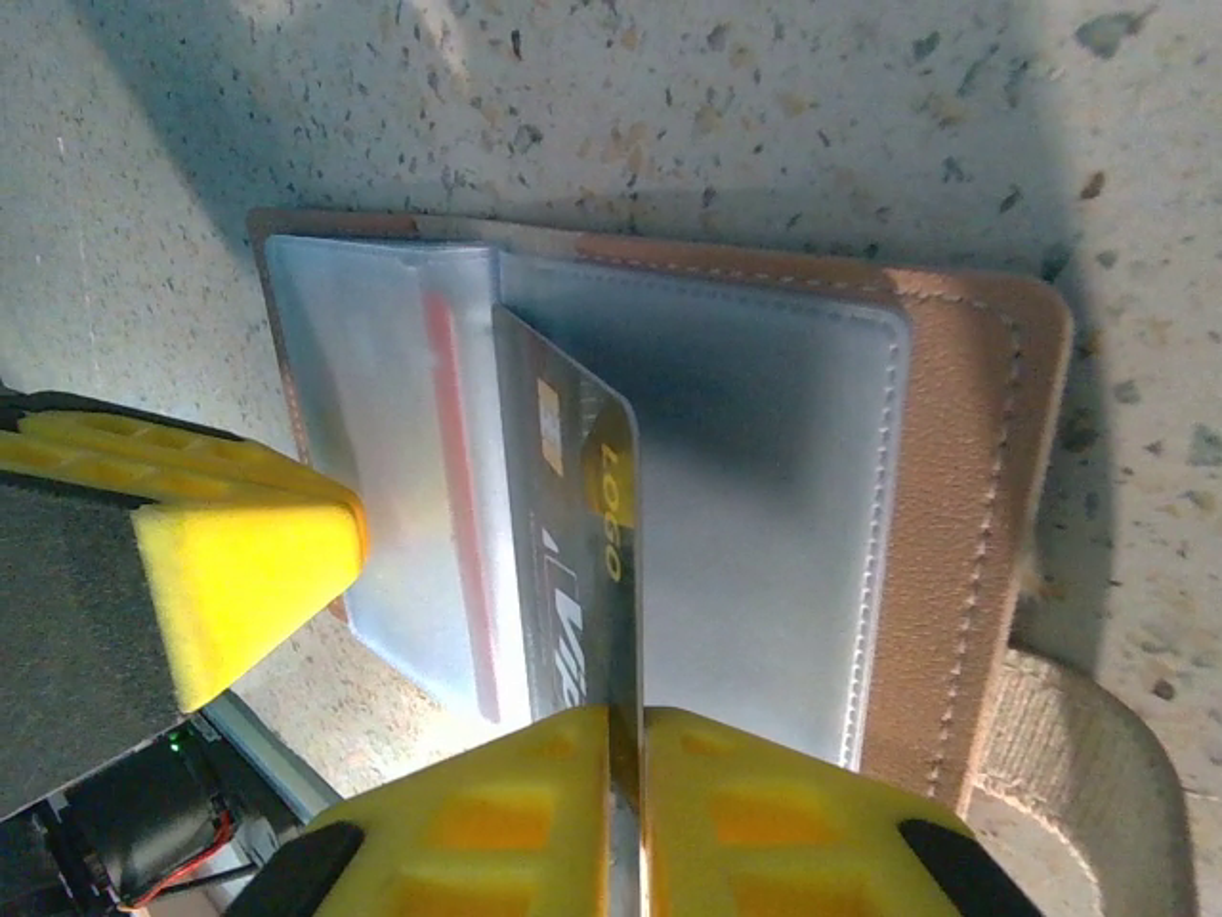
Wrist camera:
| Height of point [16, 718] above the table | 0.077 meters |
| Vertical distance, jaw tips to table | 0.027 meters |
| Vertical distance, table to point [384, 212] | 0.000 meters |
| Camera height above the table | 0.079 meters |
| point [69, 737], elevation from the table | 0.072 meters |
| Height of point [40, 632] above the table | 0.070 meters |
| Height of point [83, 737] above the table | 0.071 meters |
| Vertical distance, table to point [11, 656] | 0.074 meters |
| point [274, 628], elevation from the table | 0.041 meters |
